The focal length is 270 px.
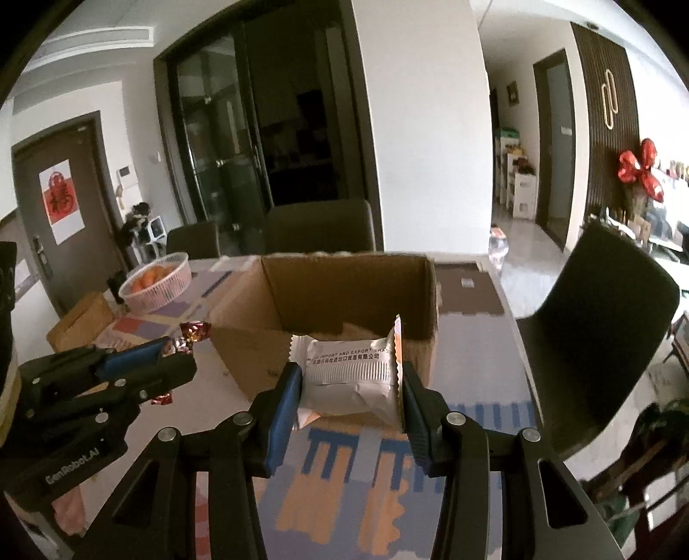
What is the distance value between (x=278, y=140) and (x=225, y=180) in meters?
0.515

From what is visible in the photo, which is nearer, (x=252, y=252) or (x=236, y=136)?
(x=236, y=136)

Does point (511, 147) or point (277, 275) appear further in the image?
point (511, 147)

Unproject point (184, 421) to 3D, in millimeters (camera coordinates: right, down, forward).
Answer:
(-245, 187, 310)

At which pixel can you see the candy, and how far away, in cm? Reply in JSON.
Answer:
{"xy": [191, 334], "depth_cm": 14.1}

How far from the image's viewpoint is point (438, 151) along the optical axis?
3.673 feet

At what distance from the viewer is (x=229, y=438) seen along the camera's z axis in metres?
0.065

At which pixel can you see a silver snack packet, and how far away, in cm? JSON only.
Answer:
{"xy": [350, 374], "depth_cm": 10.5}

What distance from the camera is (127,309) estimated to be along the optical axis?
64.0 centimetres

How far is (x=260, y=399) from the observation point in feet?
0.289

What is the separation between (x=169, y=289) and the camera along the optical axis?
2.011 ft

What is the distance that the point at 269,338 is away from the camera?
0.229 metres

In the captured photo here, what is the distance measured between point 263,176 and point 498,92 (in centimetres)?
430.5

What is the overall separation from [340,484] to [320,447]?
5.5 centimetres

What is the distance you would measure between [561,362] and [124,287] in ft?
4.213

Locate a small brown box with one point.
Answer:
(79, 318)

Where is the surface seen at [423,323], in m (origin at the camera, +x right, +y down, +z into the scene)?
(0.102, 0.036, 0.353)

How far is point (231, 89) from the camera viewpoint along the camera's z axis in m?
1.217

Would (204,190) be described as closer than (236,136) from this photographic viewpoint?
No

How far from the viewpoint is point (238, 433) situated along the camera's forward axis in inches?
2.66
